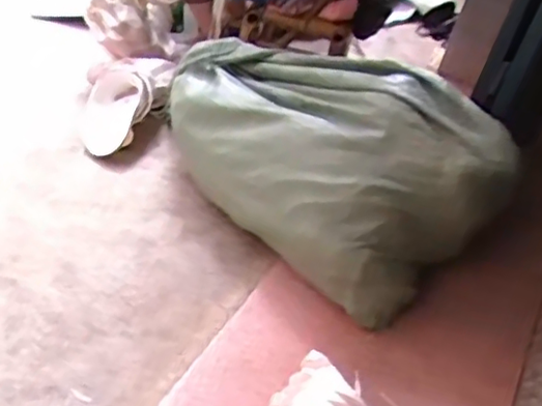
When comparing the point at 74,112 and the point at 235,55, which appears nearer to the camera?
the point at 235,55

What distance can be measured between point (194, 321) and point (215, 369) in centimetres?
14.1

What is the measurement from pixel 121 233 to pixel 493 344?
32.33 inches

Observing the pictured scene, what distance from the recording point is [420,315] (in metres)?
1.275

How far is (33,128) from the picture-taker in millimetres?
1614

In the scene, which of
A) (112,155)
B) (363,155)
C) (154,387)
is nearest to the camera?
(154,387)

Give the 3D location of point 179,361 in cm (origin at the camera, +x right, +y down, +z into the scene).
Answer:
(-16.0, 27.9, 114.6)

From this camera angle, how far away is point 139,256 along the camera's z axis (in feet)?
4.370

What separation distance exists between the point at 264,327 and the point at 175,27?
45.52 inches

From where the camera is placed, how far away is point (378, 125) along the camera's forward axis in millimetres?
1230

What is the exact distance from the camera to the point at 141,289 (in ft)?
4.167

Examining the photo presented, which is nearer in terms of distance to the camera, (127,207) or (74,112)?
(127,207)

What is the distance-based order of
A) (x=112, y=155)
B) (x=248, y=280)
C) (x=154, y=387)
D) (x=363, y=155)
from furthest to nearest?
(x=112, y=155)
(x=248, y=280)
(x=363, y=155)
(x=154, y=387)

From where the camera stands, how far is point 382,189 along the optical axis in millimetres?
1157

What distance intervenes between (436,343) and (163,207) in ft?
2.163

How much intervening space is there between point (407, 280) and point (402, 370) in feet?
0.538

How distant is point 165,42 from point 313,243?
962mm

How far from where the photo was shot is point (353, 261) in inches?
46.33

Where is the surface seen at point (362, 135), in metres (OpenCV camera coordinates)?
(0.171, -0.127, 1.228)

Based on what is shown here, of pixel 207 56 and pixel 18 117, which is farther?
pixel 18 117

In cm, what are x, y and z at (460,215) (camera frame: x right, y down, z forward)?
(36.0, 2.5, 124.7)

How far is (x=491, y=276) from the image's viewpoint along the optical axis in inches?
54.46

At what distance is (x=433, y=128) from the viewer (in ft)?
4.007
